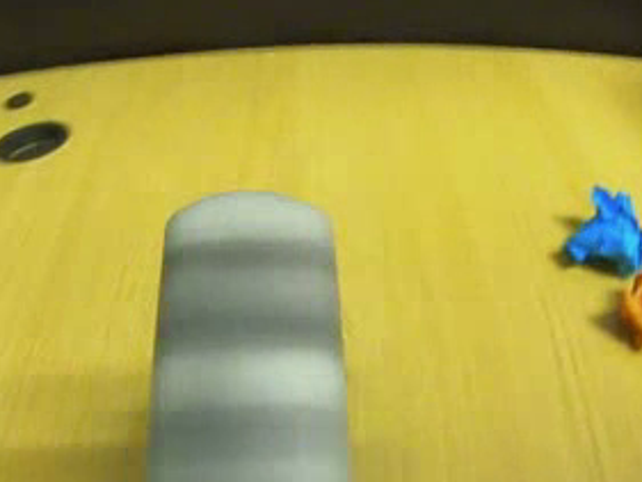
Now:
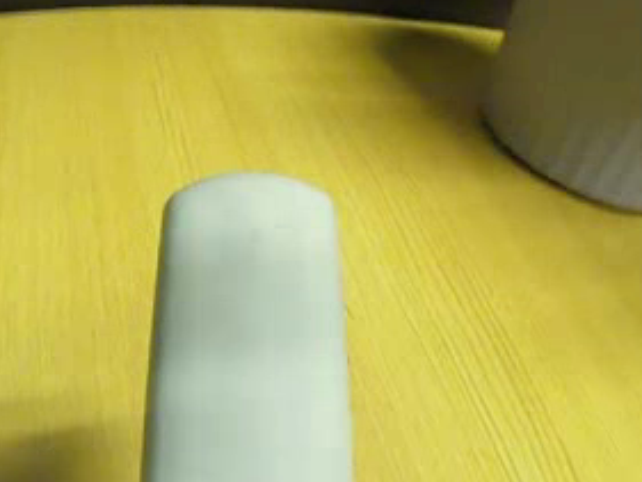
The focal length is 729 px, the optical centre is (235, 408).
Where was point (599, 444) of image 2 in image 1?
out of view
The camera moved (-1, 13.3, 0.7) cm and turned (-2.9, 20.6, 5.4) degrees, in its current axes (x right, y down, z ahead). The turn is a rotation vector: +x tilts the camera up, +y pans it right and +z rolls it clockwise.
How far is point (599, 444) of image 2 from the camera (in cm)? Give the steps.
In image 1: out of view, so can't triangulate
Depth ~ 32.3 cm
